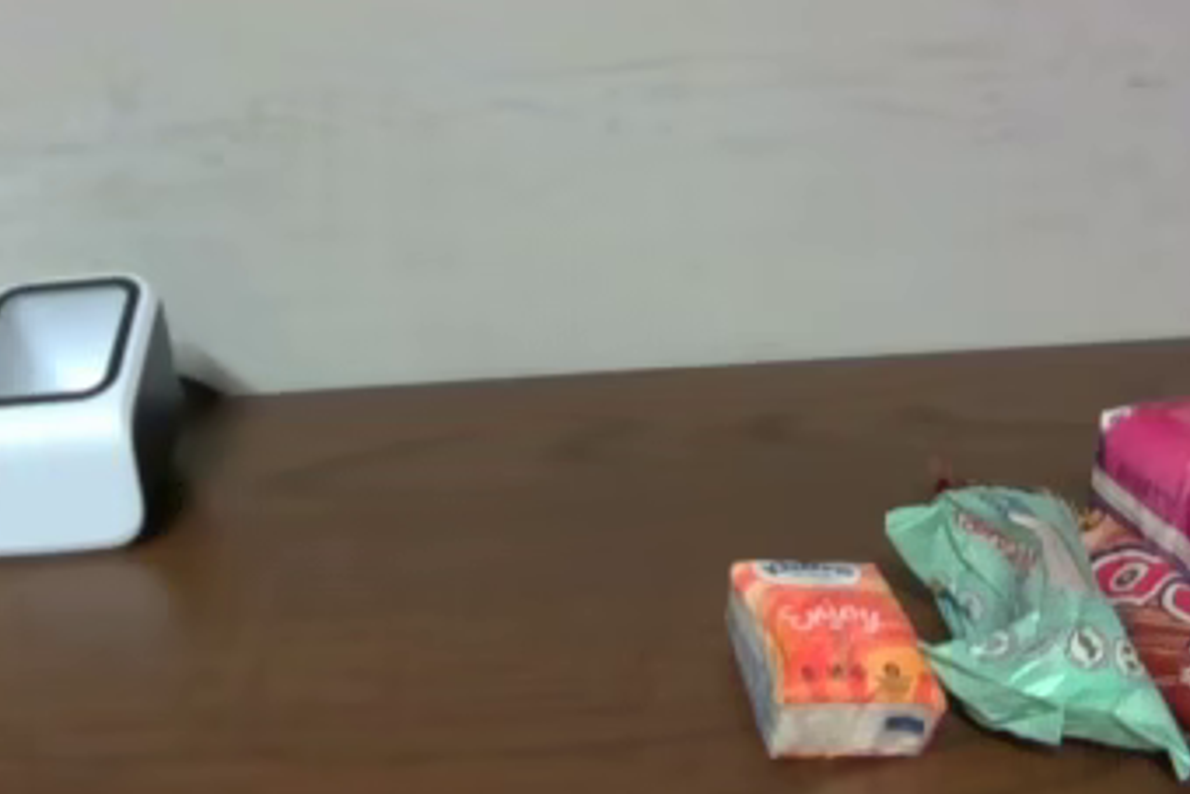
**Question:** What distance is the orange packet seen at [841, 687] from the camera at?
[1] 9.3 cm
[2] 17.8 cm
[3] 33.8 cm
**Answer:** 3

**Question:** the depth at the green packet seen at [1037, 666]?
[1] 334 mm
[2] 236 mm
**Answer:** 1

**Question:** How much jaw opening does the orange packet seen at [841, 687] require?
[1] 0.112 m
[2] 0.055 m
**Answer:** 2

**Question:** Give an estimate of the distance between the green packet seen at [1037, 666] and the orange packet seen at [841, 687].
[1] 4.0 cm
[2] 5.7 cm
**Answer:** 2

